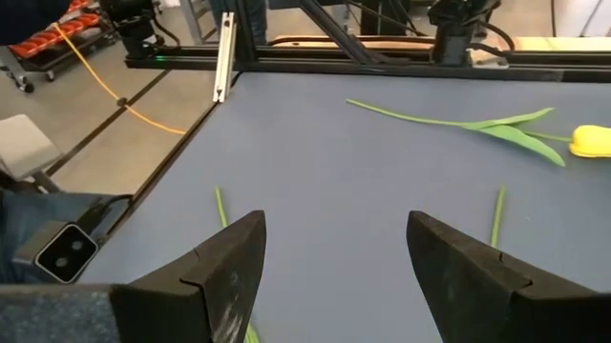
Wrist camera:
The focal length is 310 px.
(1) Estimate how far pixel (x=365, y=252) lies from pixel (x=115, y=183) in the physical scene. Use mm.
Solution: Approx. 1728 mm
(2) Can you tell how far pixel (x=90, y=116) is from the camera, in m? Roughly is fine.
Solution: Approx. 2.18 m
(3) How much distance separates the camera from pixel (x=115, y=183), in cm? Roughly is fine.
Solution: Approx. 163 cm
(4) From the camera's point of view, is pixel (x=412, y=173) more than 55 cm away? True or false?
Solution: False
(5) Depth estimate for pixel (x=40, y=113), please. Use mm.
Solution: Approx. 2281 mm
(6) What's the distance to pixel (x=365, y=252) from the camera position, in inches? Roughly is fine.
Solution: Approx. 11 in
